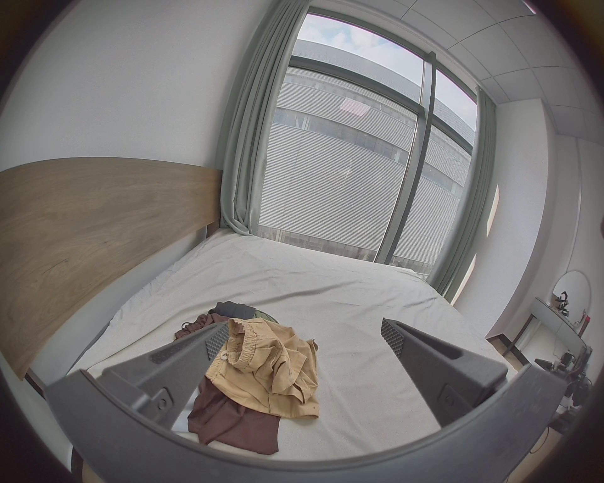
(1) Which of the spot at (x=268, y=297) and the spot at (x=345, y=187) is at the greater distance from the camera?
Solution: the spot at (x=345, y=187)
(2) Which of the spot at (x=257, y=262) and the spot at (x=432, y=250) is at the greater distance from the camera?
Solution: the spot at (x=432, y=250)
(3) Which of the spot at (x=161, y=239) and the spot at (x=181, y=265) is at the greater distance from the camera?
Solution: the spot at (x=181, y=265)
